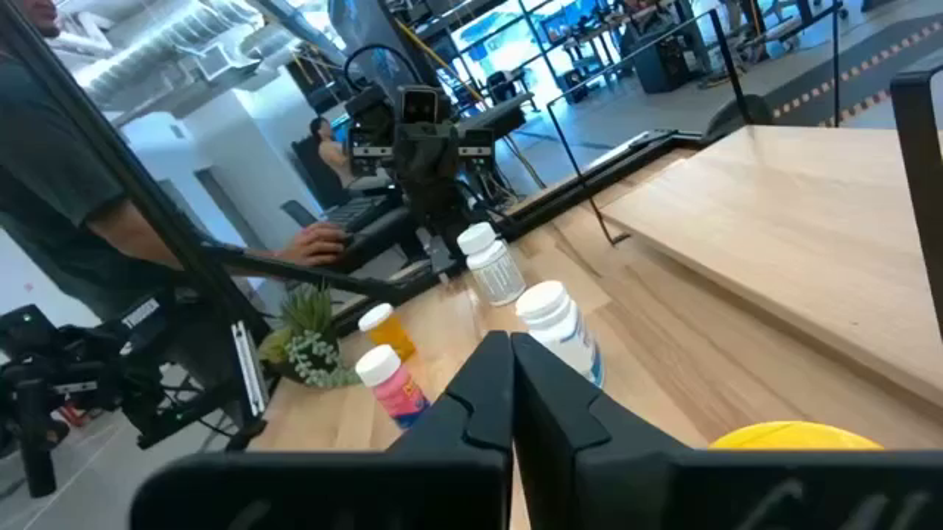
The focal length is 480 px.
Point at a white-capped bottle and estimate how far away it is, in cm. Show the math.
Pixel: (489, 262)
Edge pixels: (472, 273), (510, 253)
Size in the image = sqrt((510 - 472)**2 + (273 - 253)**2) = 43 px
Physical size ~ 5.1 cm
Distance = focal length * physical size / size in the image = 480 * 5.1 / 43 = 56.9 cm
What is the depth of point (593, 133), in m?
4.048
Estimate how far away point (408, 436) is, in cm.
6.3
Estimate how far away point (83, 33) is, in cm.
339.9
